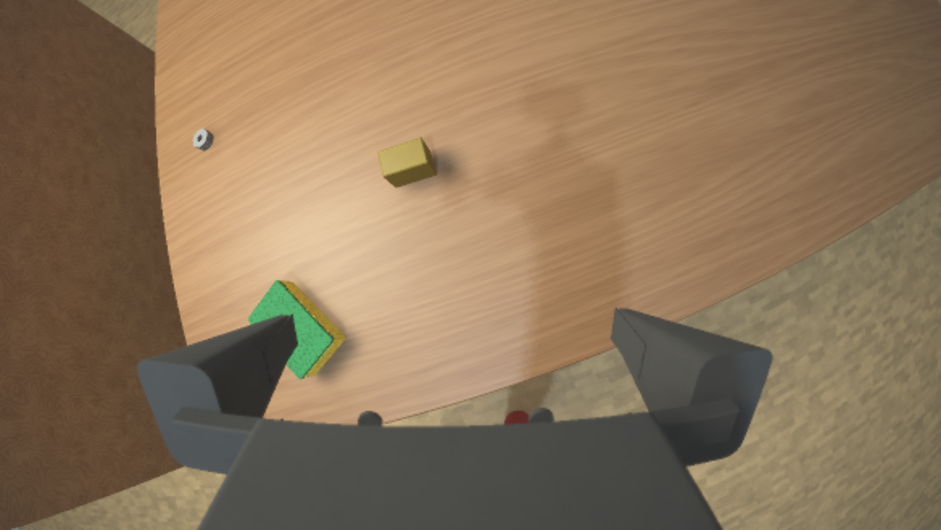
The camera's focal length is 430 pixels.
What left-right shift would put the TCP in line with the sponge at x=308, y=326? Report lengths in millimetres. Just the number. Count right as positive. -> -151
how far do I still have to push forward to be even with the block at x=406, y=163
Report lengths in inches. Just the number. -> 12.1
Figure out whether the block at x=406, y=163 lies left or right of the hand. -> left
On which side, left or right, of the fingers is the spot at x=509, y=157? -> right
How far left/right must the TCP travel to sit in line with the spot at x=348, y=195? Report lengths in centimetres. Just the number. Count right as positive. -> -11.7
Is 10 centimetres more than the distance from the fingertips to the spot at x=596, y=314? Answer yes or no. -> No
